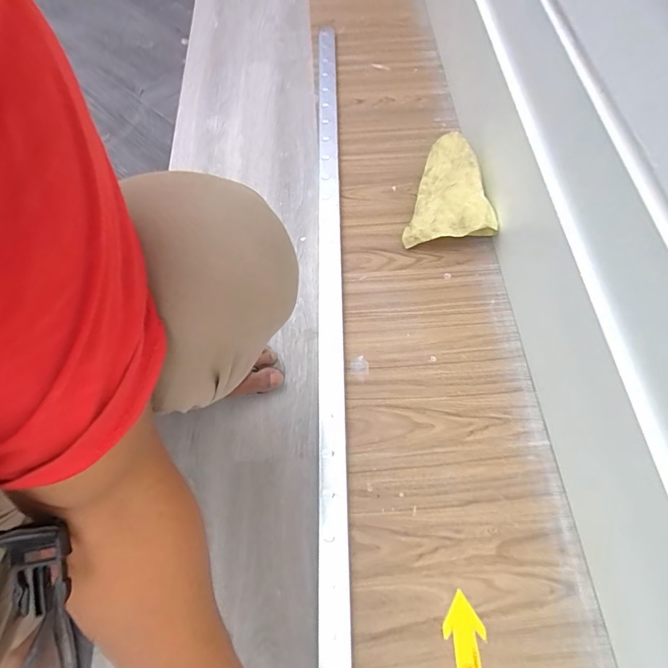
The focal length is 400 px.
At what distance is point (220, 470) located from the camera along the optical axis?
0.555 m

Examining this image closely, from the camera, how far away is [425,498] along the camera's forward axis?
0.539m

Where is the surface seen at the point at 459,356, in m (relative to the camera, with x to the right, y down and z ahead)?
(0.194, 0.034, 0.620)

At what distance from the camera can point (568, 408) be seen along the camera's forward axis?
682 mm

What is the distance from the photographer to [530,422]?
574mm

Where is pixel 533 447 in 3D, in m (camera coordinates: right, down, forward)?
(0.278, 0.158, 0.559)

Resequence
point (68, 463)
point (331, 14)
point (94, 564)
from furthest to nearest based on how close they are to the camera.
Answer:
point (331, 14) > point (94, 564) > point (68, 463)

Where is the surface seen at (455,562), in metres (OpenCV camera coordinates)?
(0.152, 0.288, 0.505)

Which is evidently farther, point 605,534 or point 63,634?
point 605,534

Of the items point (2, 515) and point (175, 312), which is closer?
point (175, 312)

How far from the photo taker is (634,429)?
1.976ft

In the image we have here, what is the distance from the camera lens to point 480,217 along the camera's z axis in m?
0.654

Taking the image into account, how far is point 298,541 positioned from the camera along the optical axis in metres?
0.522

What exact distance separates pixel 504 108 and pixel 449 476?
610 mm

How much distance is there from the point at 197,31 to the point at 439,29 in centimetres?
58.7

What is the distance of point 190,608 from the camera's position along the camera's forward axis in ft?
0.949

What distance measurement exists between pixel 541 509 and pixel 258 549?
14.69 inches

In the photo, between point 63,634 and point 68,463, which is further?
point 63,634

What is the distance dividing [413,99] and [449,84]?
0.099 m

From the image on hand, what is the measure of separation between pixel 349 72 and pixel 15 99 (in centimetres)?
95.2

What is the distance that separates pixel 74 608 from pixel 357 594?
0.338 m

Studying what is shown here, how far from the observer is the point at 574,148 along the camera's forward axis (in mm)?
1060

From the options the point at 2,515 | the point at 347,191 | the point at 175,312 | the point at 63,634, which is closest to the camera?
the point at 175,312
